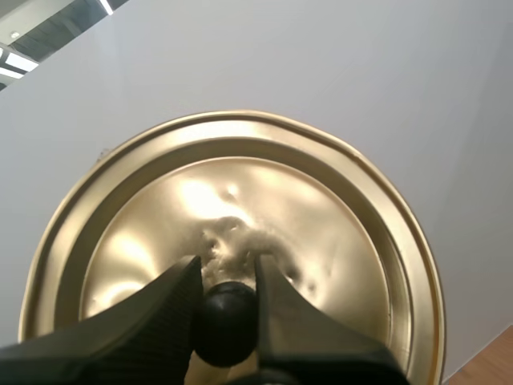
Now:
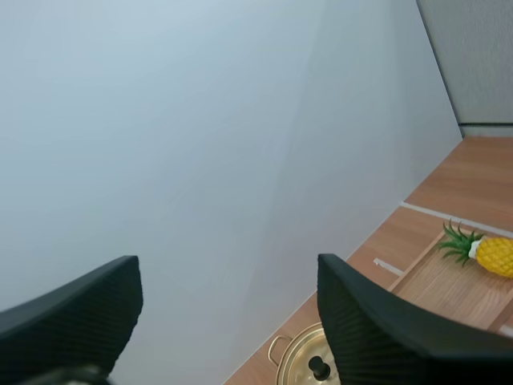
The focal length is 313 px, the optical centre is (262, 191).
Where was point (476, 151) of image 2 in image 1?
out of view
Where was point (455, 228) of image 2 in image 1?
out of view
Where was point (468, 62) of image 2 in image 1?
out of view
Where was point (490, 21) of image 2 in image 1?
out of view
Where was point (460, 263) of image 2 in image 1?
out of view
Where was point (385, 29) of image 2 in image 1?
out of view
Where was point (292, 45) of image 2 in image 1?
[467, 106]
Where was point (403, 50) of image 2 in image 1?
out of view
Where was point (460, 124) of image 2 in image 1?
out of view
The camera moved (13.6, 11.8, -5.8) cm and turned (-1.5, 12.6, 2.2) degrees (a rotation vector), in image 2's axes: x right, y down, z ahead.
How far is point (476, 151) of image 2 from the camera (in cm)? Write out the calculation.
Same point in image 1: out of view, so can't triangulate
Depth by eye ≈ 74.6 cm
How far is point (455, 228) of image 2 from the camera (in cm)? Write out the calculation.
Same point in image 1: out of view, so can't triangulate
Depth by eye ≈ 60.0 cm
